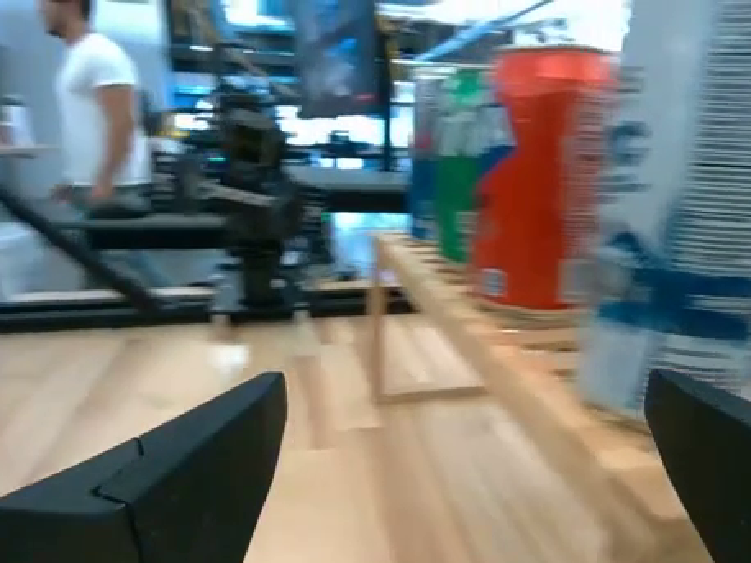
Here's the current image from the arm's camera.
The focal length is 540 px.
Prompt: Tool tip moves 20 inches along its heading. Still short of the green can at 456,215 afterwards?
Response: no

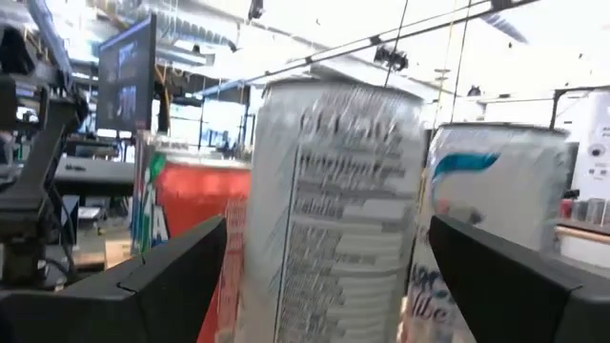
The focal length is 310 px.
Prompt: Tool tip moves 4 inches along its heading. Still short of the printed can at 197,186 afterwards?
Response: no

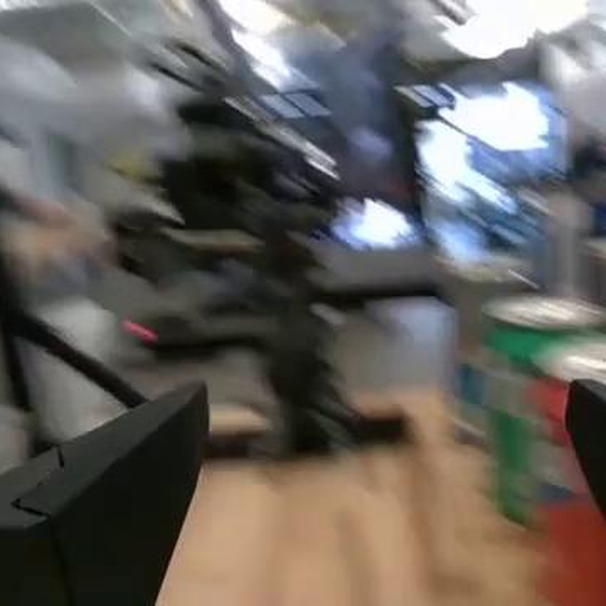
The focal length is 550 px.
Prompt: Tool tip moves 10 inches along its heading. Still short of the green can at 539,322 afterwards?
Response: no

